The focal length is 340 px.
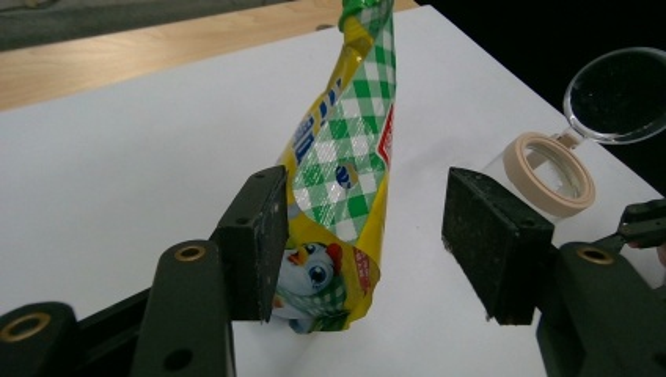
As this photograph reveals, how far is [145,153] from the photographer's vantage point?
279 millimetres

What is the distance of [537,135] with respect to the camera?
30.5cm

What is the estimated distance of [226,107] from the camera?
0.333 metres

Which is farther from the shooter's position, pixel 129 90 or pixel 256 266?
pixel 129 90

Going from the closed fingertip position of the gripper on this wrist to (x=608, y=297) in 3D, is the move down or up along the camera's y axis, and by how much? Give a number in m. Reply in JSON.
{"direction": "down", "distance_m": 0.016}

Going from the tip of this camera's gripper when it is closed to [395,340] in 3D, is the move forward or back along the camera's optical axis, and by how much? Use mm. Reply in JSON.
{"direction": "forward", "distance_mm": 149}

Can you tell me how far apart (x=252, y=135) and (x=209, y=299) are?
0.280 m

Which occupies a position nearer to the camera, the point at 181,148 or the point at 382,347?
the point at 382,347

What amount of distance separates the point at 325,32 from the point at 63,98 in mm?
307

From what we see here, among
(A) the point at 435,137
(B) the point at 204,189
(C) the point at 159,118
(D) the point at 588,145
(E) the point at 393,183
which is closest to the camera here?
(B) the point at 204,189

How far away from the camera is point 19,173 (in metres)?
0.240

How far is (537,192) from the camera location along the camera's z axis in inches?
10.61

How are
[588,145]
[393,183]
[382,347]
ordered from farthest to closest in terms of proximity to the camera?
[588,145] → [393,183] → [382,347]

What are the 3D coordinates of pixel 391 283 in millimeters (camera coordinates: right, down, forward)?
(49, 79, 286)

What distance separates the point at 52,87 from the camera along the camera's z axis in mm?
309

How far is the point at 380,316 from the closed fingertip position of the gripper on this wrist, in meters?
0.186

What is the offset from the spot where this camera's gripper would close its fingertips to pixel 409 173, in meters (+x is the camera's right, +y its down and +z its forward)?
(0.071, -0.018, 0.250)

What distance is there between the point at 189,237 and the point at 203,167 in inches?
2.59

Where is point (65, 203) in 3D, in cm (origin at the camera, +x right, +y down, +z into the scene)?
(-18.9, 1.0, 23.9)

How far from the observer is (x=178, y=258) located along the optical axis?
69mm

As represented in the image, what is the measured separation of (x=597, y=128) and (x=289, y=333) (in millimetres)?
312

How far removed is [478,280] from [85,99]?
33.8cm

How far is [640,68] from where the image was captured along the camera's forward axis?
271mm

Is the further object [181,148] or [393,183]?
[393,183]

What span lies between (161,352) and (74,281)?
0.725 ft

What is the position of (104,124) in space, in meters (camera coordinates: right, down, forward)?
(-0.190, -0.053, 0.282)

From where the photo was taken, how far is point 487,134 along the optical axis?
0.443 metres
